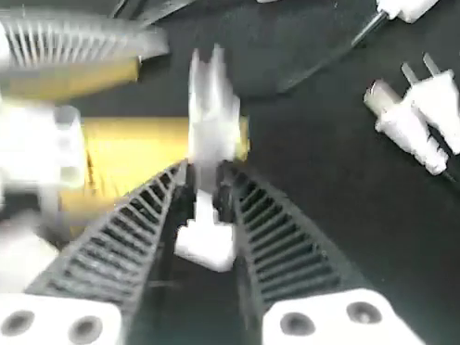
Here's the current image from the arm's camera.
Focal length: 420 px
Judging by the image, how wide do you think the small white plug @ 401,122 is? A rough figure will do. 18 millimetres wide.
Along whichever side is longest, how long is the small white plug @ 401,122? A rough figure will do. close to 53 millimetres
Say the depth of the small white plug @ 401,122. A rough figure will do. Approximately 213 millimetres.
